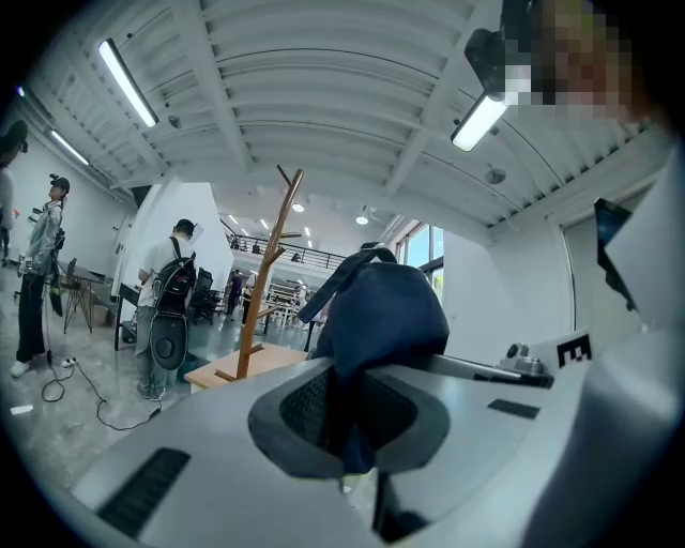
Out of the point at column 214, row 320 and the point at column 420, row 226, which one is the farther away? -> The point at column 420, row 226 is further.
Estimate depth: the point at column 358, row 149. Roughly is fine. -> 1.5 metres from the camera.
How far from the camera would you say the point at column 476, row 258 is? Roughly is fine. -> Looks like 2.5 metres.
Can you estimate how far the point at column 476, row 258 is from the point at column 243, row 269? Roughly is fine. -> roughly 7.2 metres
